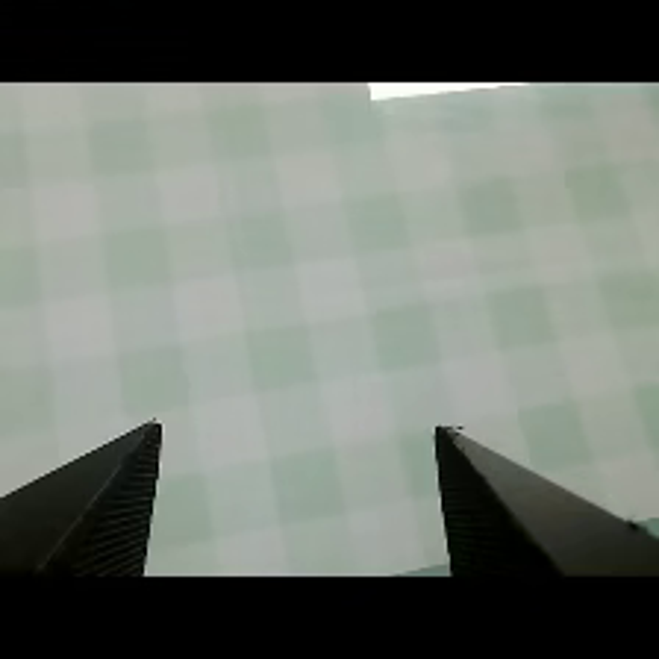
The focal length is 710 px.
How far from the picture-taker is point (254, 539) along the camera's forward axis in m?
0.395

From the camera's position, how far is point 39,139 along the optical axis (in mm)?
447

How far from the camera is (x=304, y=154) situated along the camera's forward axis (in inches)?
18.13

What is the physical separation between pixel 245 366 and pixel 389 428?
9.3cm

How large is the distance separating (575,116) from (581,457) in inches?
9.26

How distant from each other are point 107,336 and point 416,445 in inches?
7.62

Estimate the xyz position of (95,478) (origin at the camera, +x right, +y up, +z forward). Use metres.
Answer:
(-0.029, -0.019, 0.095)

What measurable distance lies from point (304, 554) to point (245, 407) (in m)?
0.090

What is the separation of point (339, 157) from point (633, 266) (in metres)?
0.205

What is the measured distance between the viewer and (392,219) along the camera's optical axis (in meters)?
0.455

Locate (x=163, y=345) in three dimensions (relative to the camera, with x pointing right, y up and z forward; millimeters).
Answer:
(-85, -3, 420)

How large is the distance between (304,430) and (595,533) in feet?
1.105

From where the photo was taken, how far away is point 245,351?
0.423 meters

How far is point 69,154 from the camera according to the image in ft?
1.463

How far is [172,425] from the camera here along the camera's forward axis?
40.8 centimetres

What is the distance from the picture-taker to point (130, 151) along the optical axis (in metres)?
0.450

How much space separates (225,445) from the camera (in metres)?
0.408

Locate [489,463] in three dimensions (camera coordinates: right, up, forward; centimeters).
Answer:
(2.6, -1.8, 10.1)
